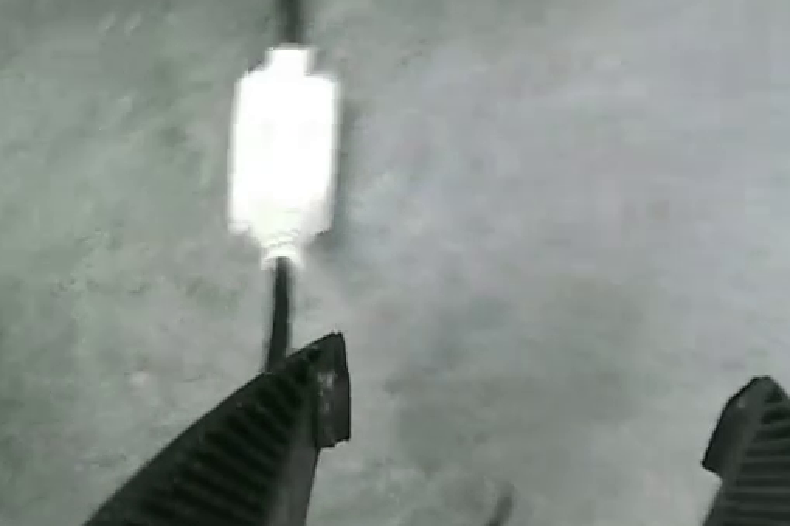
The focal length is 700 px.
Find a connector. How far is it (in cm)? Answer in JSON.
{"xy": [284, 115], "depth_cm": 21.0}
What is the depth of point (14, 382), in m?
0.246
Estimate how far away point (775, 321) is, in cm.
29.9
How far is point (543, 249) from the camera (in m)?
0.265
